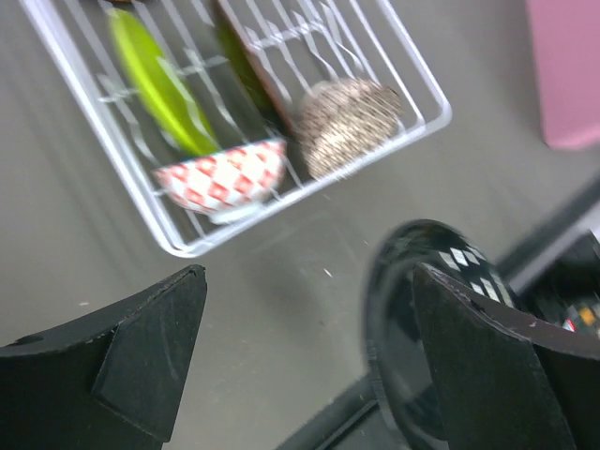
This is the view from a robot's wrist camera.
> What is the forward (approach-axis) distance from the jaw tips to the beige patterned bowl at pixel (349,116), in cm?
22 centimetres.
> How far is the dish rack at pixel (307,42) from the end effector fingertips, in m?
0.40 metres.
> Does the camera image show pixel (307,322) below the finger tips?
Yes.
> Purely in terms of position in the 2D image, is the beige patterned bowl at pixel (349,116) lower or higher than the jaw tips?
Higher.
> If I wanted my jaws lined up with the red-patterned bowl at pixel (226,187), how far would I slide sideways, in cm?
Left by 6 centimetres.
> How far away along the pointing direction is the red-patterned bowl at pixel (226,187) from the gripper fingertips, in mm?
128 millimetres.
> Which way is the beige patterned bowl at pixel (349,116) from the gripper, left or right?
Right.
